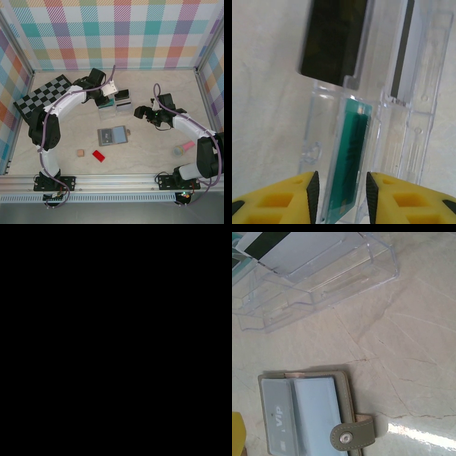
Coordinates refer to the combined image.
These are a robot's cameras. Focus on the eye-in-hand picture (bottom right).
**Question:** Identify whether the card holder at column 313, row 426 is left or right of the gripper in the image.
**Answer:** Left.

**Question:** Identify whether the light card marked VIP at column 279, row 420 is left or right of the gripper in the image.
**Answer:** Left.

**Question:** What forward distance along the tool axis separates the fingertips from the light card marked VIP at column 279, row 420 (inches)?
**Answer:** 5.3in.

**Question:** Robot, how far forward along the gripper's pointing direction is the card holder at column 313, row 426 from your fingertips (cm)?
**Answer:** 10.7cm.

